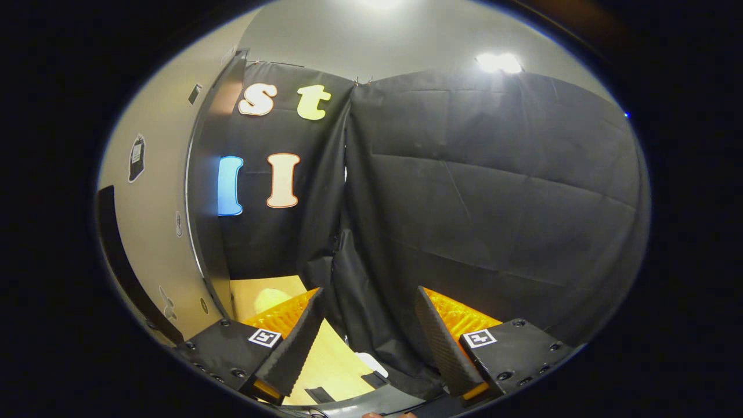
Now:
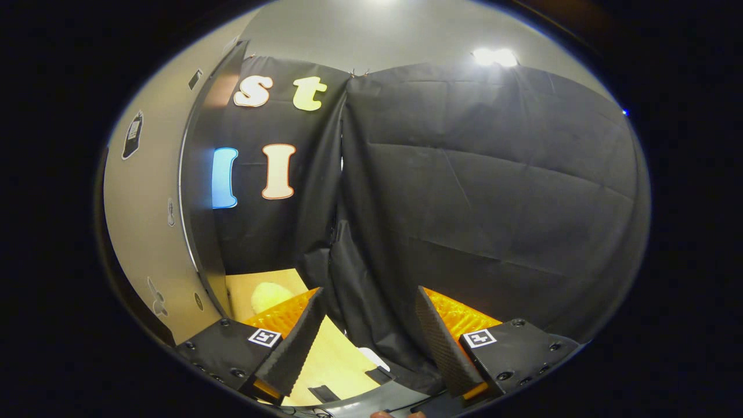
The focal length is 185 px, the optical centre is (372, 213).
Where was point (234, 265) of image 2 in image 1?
[238, 270]
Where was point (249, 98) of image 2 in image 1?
[253, 106]
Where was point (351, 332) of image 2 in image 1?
[351, 338]
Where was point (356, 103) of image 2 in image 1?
[360, 113]
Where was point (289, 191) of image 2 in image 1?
[293, 200]
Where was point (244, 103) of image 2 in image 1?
[249, 112]
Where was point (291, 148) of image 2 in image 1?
[295, 158]
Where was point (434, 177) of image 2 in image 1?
[435, 188]
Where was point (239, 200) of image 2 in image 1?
[244, 207]
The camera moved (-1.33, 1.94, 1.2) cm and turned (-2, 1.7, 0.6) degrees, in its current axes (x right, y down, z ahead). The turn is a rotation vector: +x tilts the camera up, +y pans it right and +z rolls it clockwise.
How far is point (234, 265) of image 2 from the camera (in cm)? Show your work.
In image 1: (238, 270)
Lens distortion: too large to triangulate
Estimated depth ≈ 68.2 cm
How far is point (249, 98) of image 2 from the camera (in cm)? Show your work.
In image 1: (253, 106)
Lens distortion: too large to triangulate
Estimated depth ≈ 54.4 cm
